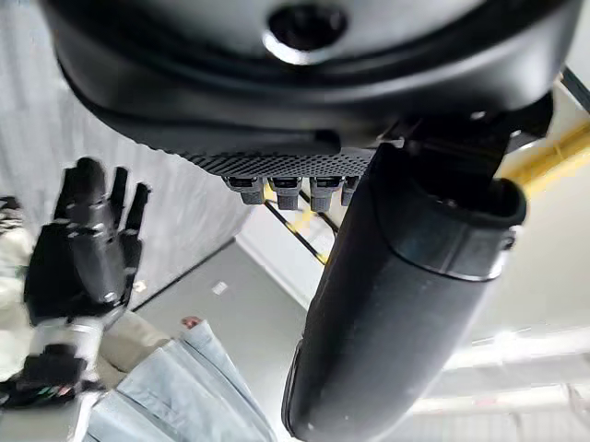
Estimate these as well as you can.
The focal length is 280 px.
What is the range offset of pixel column 64, row 407 behind pixel column 376, row 378? In millimeters, please. Digits only.
Answer: 152
Is pixel column 493, row 285 nearer to the point the photo was taken from than pixel column 74, row 380? Return a boolean.
Answer: true
Roughly how far is pixel column 101, row 28 from pixel column 40, row 413 in the actual scene? In millimeters, please. Digits only.
Answer: 317
What's the additional depth of pixel column 40, row 413 compared with pixel column 316, row 319? In millimeters, please. Digits only.
Answer: 141
Give the depth of pixel column 101, row 28 relative to the camera. In millimeters, please. Digits only.
Answer: 40
